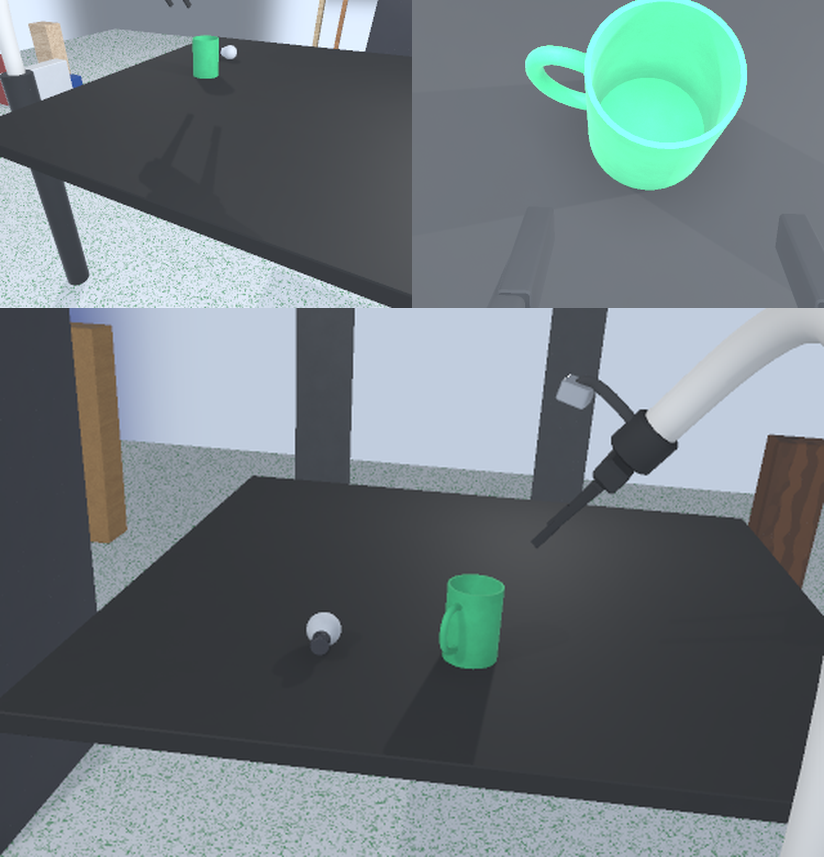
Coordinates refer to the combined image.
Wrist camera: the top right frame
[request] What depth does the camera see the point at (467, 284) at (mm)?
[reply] 363 millimetres
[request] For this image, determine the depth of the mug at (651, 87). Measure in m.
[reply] 0.391 metres
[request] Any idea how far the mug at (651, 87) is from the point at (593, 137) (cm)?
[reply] 7.3 centimetres
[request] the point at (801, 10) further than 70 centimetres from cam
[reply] No
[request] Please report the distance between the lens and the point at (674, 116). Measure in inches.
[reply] 15.2 inches
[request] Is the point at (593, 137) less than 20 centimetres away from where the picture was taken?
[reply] No
